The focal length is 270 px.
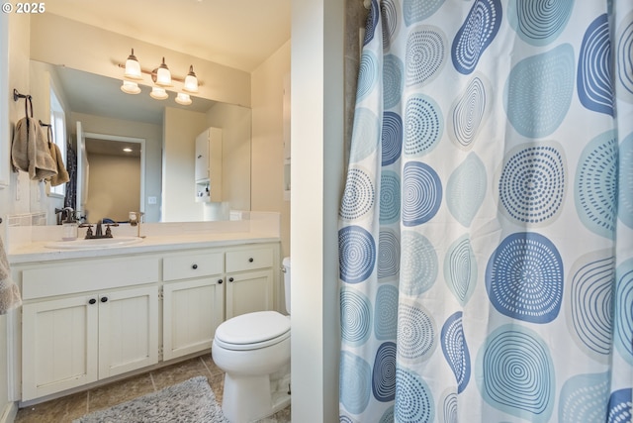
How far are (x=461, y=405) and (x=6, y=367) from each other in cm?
202

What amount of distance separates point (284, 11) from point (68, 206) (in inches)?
79.0

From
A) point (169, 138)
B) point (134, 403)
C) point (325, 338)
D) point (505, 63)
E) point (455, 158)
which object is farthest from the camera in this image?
point (169, 138)

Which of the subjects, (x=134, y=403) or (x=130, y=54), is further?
(x=130, y=54)

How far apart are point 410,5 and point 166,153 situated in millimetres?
2126

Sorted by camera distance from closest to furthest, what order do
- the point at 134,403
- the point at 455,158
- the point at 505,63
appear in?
the point at 505,63 → the point at 455,158 → the point at 134,403

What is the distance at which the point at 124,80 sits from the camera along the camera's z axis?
2.04 meters

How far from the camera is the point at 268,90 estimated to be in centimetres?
238

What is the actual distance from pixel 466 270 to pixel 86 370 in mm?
2021

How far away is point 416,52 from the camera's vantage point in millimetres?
819

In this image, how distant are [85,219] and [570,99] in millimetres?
2607

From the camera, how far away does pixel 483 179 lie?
26.7 inches

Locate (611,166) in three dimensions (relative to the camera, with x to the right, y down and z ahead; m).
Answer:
(0.55, -0.08, 0.51)

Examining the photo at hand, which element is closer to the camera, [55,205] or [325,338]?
[325,338]

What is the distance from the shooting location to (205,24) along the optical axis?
1946 mm

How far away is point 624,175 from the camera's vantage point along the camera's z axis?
49cm

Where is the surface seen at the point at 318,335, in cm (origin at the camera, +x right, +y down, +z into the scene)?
(1, 44, 95)

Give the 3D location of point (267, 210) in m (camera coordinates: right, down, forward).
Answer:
(-0.43, -0.01, 2.37)

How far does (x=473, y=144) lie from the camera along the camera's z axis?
704 mm

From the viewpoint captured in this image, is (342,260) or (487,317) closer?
(487,317)

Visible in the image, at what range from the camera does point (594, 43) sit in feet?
1.70

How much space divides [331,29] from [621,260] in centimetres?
98

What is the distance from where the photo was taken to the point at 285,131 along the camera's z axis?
2.12m
